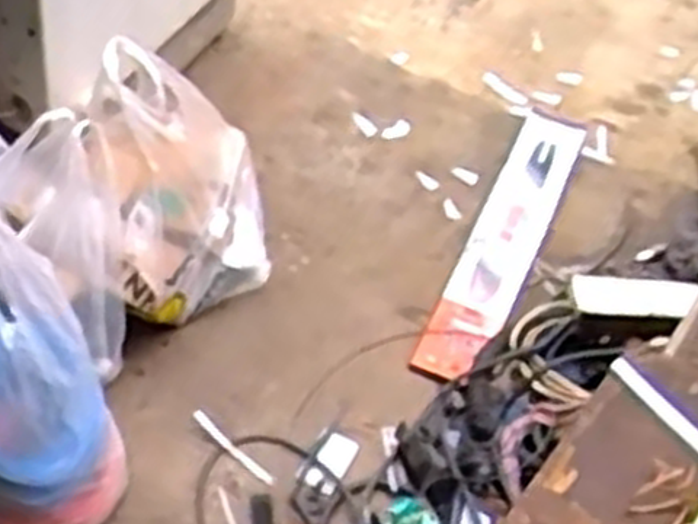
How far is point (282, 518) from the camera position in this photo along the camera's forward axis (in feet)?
4.50

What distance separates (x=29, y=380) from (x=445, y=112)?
897 mm

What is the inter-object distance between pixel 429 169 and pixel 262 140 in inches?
10.40

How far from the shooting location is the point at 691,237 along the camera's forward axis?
1669 millimetres

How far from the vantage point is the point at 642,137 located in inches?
77.65

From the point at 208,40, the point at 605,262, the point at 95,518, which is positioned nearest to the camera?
the point at 95,518

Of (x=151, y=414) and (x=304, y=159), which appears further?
(x=304, y=159)

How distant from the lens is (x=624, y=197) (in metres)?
1.74

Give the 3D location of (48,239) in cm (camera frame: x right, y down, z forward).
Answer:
(-37.3, -2.8, 138.2)

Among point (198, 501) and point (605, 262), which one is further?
point (605, 262)

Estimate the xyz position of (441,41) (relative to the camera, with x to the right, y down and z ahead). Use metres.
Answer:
(0.180, -0.433, 2.238)

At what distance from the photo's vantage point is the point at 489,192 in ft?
5.69

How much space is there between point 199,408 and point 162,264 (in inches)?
7.82

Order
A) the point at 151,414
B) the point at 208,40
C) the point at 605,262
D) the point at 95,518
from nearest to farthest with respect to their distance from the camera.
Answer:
the point at 95,518 < the point at 151,414 < the point at 605,262 < the point at 208,40

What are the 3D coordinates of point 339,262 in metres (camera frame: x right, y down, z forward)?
(-0.014, 0.001, 1.613)

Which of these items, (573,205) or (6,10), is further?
(573,205)

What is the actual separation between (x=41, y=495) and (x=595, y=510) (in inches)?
35.16

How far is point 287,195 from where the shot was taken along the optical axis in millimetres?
1748

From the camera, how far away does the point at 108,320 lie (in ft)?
4.57

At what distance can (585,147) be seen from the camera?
1.86m

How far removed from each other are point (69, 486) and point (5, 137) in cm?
53.3

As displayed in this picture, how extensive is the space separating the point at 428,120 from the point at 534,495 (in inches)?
54.59

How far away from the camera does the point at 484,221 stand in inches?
66.17
